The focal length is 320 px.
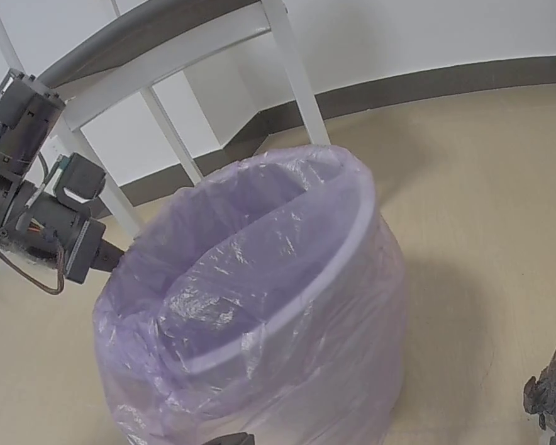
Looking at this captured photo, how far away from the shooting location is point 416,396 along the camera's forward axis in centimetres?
29.8

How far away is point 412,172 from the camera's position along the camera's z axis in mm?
648

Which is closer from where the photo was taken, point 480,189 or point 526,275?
point 526,275

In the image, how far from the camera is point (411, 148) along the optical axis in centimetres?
73.5

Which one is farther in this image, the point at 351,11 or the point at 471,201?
the point at 351,11

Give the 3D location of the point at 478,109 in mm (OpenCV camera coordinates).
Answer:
(531, -341, 782)

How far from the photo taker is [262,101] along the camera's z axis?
116.6 cm

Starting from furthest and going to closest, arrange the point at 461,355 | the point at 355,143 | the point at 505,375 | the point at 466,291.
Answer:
the point at 355,143 > the point at 466,291 > the point at 461,355 > the point at 505,375

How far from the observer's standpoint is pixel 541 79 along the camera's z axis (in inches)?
30.48

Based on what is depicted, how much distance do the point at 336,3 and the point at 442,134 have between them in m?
0.521

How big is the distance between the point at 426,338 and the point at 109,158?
117.8cm

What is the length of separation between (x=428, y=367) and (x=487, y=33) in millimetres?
971

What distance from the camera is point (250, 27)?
41.5cm

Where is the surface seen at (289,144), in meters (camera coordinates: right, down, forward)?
(0.029, -0.247, 1.064)

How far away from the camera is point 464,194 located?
0.523 m

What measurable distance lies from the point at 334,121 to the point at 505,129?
56.4 centimetres

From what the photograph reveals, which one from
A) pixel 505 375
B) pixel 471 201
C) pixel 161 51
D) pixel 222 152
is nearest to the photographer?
pixel 505 375

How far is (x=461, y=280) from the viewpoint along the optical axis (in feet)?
1.266

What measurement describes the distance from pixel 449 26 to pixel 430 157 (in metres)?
0.485

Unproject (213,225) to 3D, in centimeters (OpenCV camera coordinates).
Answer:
(-6.3, 0.2, 33.4)

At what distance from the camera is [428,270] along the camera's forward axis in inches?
16.89

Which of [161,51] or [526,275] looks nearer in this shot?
[526,275]

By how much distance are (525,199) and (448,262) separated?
0.644 ft
